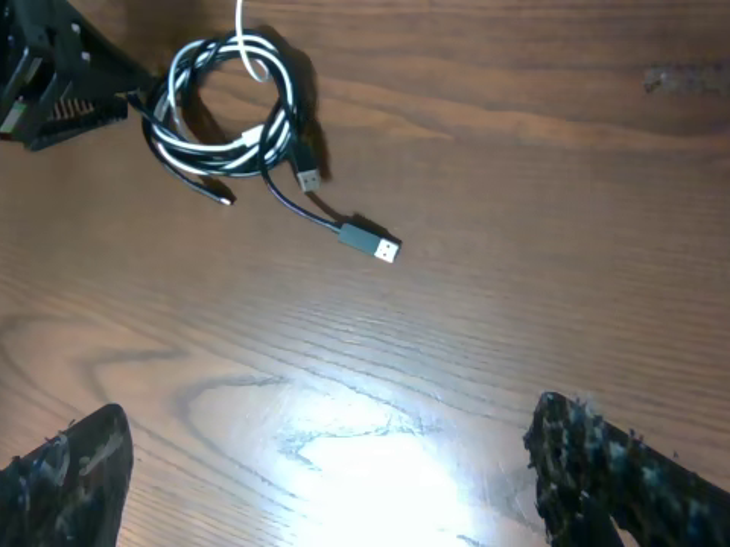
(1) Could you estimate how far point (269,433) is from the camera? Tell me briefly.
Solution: Depth: 35.0 cm.
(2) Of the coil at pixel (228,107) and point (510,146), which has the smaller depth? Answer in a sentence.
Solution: It looks like point (510,146) is nearer.
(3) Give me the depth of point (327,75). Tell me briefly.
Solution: Depth: 33.7 cm.
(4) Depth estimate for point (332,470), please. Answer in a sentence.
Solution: Point (332,470) sits about 33.8 cm away.
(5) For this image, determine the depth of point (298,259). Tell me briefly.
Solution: Roughly 34.3 cm.
